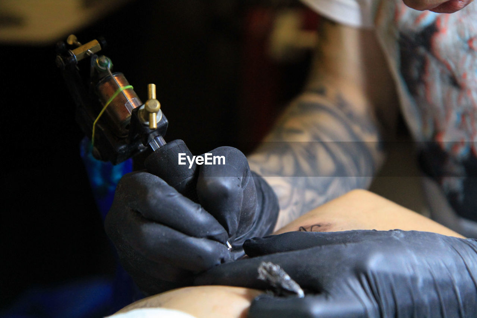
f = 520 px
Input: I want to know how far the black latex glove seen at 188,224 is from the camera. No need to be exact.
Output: 35 cm
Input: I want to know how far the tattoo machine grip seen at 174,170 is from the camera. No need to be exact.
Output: 37 cm
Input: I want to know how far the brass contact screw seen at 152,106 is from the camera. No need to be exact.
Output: 35 cm
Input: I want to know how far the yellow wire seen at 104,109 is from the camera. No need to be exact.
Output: 40 cm
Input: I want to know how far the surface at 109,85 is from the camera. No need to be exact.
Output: 40 cm
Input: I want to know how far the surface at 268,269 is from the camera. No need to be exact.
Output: 33 cm
